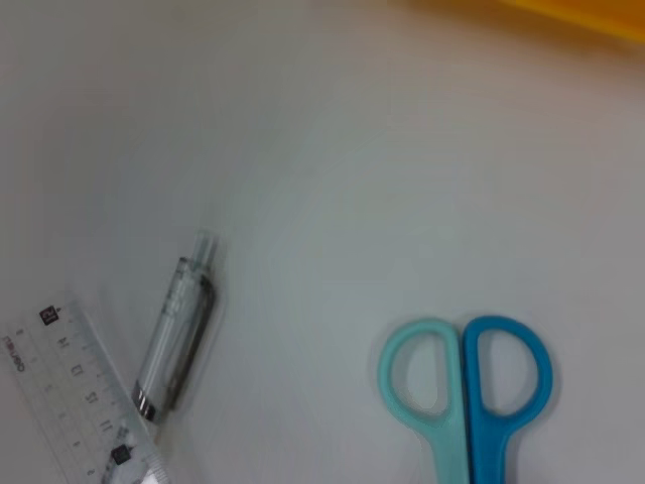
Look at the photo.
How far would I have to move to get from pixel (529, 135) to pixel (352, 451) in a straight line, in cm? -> 11.8 centimeters.
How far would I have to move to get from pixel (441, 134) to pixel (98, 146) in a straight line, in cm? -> 12.4 centimeters.
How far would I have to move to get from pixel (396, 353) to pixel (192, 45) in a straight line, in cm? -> 13.4 centimeters.
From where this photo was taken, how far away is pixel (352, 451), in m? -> 0.192 meters.
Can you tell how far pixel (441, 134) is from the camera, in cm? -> 20.8 centimeters.
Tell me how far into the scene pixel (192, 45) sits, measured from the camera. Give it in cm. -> 22.8 centimeters.
